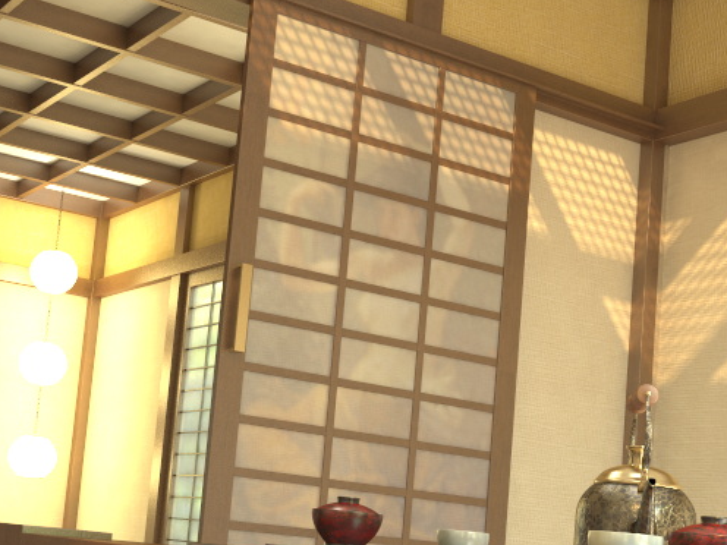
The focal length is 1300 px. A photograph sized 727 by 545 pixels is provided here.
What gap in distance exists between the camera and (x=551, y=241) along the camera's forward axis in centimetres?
545

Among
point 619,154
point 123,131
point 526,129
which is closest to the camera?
point 526,129

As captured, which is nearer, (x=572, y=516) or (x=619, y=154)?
(x=572, y=516)

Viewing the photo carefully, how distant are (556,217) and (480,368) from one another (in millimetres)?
829

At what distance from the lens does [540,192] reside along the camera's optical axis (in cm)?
545

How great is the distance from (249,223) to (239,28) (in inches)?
94.1

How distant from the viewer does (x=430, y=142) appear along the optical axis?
501 centimetres

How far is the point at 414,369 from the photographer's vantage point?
4827 millimetres

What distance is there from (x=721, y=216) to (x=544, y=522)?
1.46 m

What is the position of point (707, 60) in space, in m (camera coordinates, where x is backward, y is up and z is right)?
(-5.72, 0.88, 1.44)

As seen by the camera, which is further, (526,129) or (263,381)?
(526,129)

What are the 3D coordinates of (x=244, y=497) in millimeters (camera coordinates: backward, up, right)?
(-4334, -759, -402)

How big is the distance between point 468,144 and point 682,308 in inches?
48.2

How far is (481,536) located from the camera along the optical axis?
5.98 ft

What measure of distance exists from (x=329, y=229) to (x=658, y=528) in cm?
292

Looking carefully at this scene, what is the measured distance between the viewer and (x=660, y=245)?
18.8 feet

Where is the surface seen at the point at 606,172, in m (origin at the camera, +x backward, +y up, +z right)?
(-5.68, 0.42, 1.02)

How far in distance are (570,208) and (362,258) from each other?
3.88ft

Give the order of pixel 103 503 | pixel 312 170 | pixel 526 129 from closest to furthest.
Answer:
pixel 312 170
pixel 526 129
pixel 103 503

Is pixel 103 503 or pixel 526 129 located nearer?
pixel 526 129

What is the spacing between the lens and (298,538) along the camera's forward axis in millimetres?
4439

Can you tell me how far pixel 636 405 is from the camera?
6.41 ft

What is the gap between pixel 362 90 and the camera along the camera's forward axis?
15.9ft
